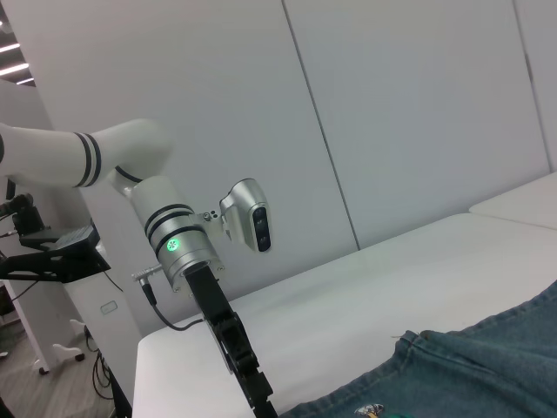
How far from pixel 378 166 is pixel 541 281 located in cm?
39.0

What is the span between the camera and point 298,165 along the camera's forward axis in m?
0.886

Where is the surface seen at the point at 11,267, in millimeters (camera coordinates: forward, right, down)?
(1548, -793, 167)

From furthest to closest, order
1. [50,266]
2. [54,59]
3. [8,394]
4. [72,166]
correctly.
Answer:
[8,394]
[50,266]
[54,59]
[72,166]

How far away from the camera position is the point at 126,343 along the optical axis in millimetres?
1564

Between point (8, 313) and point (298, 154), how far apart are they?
3.365m

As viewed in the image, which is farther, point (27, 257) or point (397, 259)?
point (27, 257)

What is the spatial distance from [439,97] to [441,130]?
56 millimetres

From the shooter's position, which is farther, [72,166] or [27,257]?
[27,257]

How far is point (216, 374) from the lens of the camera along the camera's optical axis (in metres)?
0.621

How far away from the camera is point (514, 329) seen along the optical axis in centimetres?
50.3

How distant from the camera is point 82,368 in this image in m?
2.340

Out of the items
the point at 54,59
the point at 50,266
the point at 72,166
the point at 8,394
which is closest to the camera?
the point at 72,166

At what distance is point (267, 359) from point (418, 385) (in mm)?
210

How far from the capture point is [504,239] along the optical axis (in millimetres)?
745

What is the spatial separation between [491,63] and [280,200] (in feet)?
1.467

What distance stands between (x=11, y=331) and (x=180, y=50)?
324.4 centimetres

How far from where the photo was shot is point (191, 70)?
821 millimetres

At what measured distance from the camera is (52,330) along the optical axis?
2.571m

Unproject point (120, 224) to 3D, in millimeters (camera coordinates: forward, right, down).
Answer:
(830, -257, 22)

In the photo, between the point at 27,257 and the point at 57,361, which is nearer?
the point at 27,257

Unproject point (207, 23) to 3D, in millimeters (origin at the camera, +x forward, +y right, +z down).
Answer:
(818, -119, -288)

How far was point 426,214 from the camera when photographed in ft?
3.128
